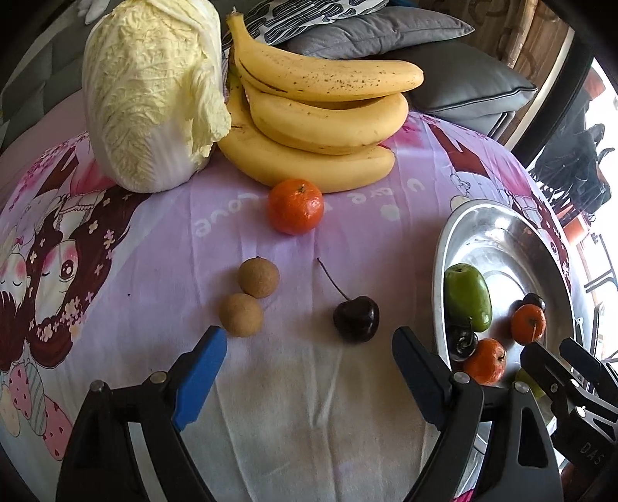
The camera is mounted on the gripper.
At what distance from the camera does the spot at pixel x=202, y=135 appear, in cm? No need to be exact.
11 cm or so.
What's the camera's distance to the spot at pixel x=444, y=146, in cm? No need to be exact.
Looks like 26 cm.
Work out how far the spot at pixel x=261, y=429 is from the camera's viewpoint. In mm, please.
Roughly 111 mm from the viewpoint.
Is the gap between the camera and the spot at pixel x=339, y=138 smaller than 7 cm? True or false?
false
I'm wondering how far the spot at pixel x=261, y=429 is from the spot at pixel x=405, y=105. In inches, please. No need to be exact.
Looks like 11 in.
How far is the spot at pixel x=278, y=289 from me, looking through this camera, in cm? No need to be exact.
The depth is 15 cm.
